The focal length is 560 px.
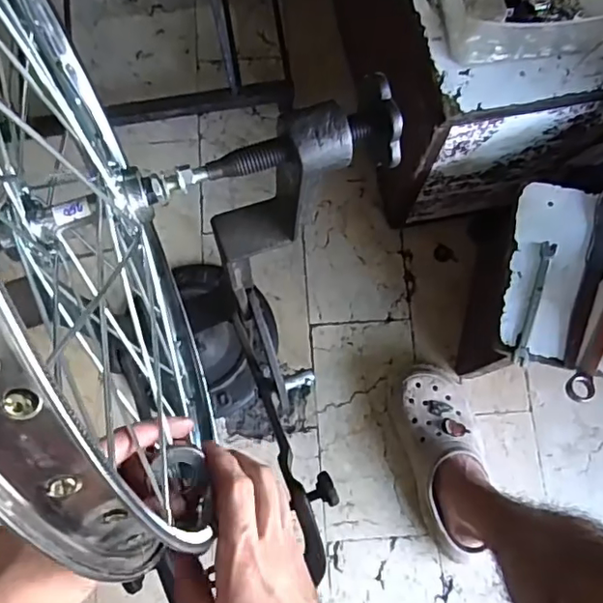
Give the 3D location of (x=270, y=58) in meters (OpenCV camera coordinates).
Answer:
(-0.051, -0.392, 0.909)

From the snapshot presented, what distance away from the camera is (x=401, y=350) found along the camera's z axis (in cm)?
80.6

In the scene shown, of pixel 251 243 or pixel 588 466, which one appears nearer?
pixel 251 243

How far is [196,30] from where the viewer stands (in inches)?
36.56

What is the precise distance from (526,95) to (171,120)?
0.541m

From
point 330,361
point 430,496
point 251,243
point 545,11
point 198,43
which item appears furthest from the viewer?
point 198,43

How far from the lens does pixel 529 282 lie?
579 mm

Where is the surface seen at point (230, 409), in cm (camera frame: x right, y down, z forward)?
(-10.0, 15.2, 77.9)

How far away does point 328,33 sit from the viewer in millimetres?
911

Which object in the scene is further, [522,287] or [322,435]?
[322,435]

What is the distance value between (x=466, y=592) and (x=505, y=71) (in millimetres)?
637

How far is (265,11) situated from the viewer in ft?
3.123

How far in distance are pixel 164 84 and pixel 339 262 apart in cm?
40.9

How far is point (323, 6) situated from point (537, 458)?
78.4 cm

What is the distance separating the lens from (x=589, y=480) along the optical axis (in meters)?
0.761

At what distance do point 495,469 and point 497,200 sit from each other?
37.2cm

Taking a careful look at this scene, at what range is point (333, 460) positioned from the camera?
2.521ft

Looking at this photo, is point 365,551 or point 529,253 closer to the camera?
point 529,253

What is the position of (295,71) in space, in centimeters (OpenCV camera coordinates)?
(-1.0, -35.2, 86.0)

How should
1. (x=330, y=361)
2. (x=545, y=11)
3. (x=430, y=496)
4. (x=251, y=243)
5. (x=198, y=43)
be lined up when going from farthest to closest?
(x=198, y=43) > (x=330, y=361) > (x=430, y=496) > (x=545, y=11) > (x=251, y=243)

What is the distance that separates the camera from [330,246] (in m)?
0.840

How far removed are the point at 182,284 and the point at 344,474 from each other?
35.4 centimetres

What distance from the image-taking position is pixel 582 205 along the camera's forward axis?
0.602m
